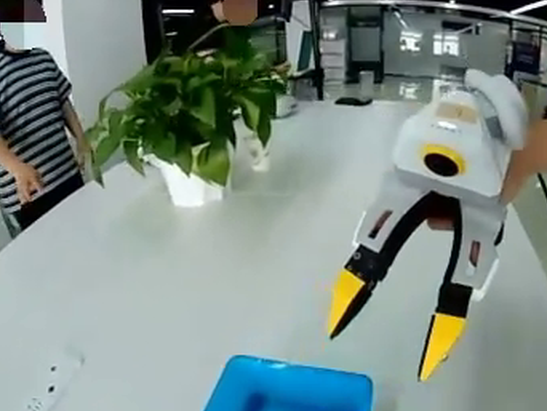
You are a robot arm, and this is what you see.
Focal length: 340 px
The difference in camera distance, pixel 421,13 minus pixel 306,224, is 393.7 cm.
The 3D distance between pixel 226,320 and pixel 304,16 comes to 179.0 cm.
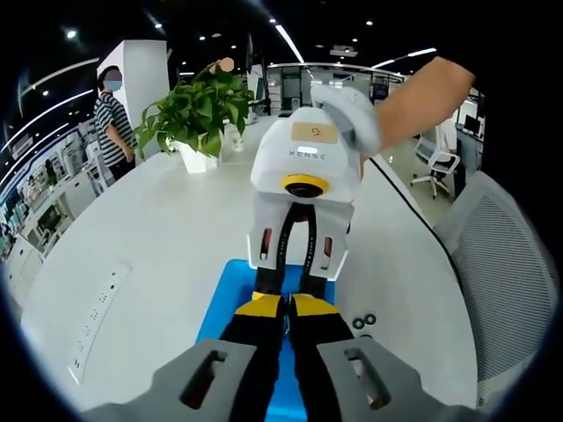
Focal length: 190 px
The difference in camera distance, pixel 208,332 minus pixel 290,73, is -415.2 cm.
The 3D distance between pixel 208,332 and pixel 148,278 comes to 18.0 cm.
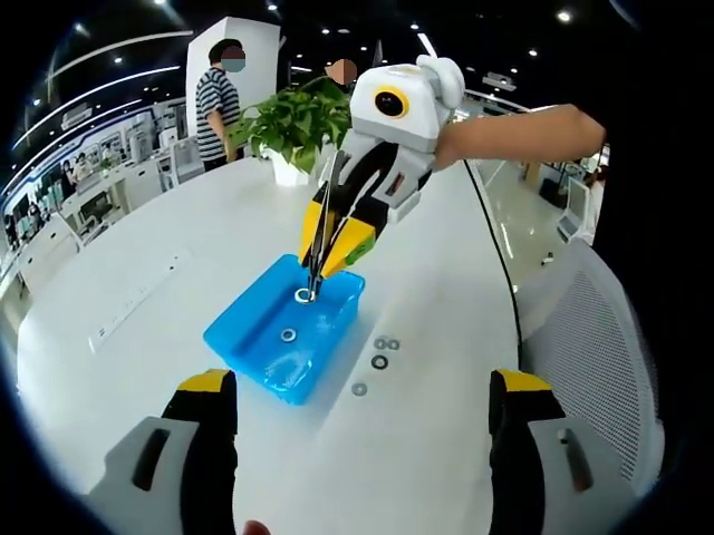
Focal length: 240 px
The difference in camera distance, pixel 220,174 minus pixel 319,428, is 65.2 cm.
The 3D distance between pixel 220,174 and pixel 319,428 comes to 103.8 cm.
